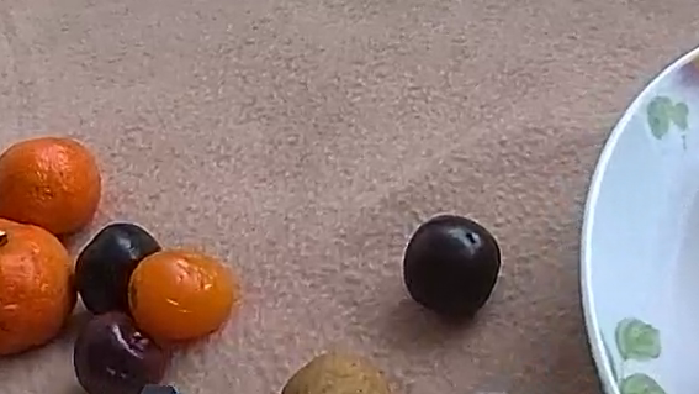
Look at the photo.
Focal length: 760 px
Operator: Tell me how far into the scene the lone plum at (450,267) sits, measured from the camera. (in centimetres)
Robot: 18.2cm
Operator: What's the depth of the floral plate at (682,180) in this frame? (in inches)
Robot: 6.9in
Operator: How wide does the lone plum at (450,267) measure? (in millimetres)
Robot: 24mm
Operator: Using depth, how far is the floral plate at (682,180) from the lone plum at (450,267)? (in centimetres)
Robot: 6.3cm
